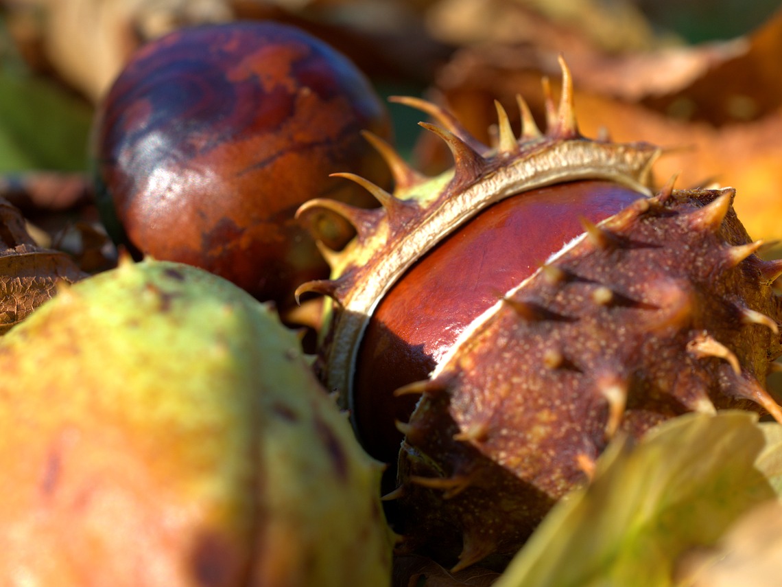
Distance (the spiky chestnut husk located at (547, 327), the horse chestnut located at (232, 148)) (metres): 0.044
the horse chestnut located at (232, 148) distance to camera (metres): 0.130
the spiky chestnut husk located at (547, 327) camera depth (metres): 0.107
